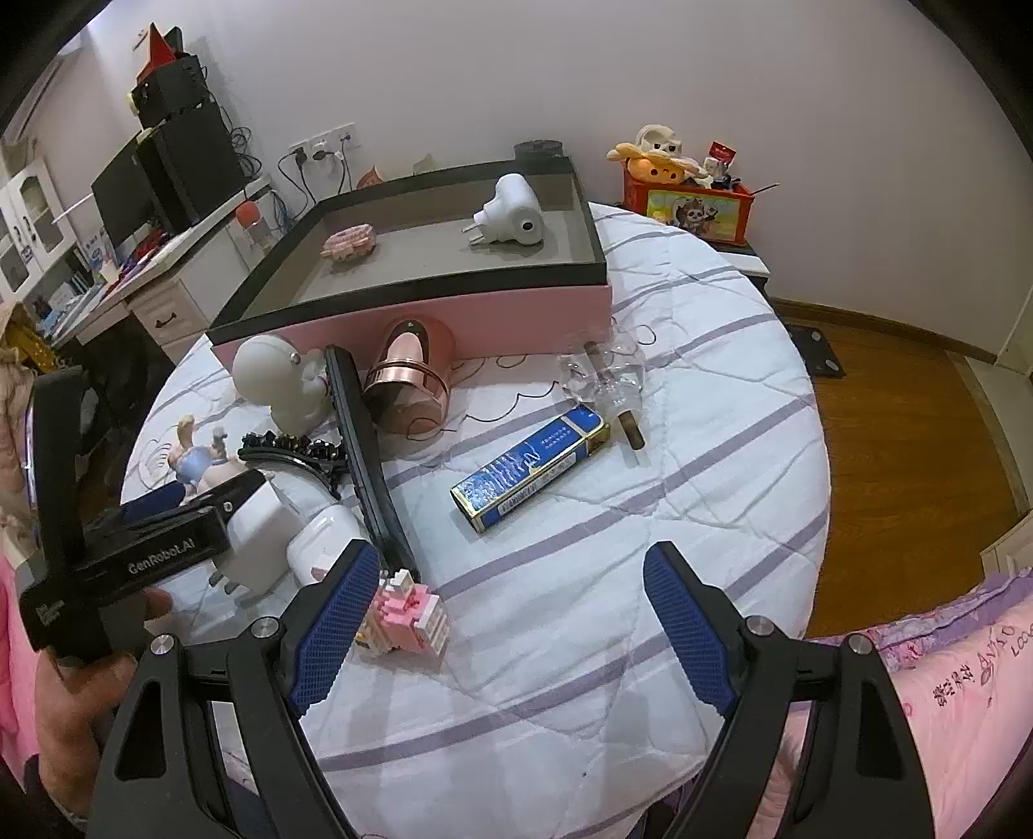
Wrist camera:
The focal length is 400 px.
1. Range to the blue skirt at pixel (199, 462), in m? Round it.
Close to 0.19 m.
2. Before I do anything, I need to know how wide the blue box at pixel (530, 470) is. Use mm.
Looks like 24 mm.
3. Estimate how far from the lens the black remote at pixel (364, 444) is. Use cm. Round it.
The black remote at pixel (364, 444) sits about 17 cm away.
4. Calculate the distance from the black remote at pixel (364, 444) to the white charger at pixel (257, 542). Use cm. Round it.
Looks like 7 cm.
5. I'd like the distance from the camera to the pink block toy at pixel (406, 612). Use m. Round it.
Roughly 0.13 m from the viewpoint.
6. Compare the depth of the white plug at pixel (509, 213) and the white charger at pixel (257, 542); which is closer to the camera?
That would be the white charger.
